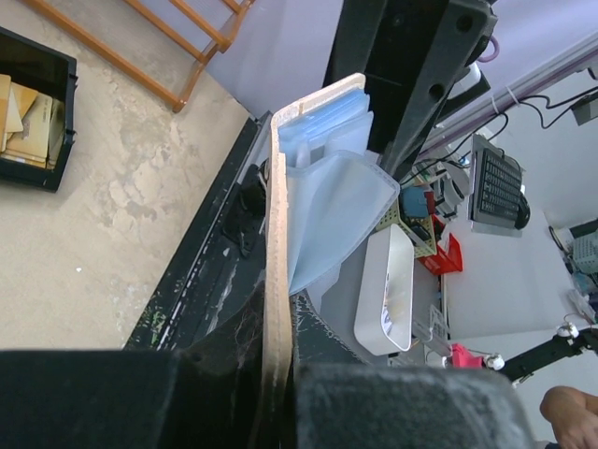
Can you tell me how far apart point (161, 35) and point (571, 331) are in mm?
1172

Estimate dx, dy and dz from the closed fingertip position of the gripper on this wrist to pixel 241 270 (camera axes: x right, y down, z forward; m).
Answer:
(-0.101, 0.051, 0.490)

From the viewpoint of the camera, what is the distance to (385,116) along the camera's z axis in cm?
22.1

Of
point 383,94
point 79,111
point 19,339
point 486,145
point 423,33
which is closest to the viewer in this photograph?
point 423,33

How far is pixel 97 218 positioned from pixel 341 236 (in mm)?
473

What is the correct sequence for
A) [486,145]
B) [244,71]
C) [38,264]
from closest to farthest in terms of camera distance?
[38,264] < [486,145] < [244,71]

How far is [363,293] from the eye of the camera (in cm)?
84.9

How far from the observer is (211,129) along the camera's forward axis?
0.74m

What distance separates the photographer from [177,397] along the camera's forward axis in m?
0.04

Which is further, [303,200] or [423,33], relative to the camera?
[423,33]

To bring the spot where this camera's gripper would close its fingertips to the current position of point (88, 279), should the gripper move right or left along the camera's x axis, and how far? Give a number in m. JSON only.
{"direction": "left", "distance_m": 0.267}

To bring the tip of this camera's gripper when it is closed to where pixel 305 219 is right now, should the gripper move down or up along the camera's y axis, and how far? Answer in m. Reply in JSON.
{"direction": "up", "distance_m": 0.028}

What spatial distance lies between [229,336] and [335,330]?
69.6 centimetres

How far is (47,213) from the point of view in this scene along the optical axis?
0.46 metres

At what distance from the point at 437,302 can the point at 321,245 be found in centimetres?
325.6

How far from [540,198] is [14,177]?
126.11 inches

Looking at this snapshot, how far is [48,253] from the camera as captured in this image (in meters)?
0.44

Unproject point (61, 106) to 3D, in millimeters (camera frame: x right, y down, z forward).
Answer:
(-334, -167, 495)

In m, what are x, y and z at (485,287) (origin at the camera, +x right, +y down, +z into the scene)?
(1.520, 0.500, 3.020)

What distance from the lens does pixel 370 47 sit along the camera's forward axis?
0.611 ft

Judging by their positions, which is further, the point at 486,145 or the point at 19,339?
the point at 486,145

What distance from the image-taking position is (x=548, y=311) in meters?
2.54

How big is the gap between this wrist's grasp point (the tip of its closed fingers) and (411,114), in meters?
0.12

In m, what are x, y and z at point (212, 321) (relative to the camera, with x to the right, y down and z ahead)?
(-0.140, 0.144, 0.558)

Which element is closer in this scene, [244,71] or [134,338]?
[134,338]

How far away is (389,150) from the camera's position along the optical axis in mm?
194

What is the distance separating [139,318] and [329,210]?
44.5 centimetres
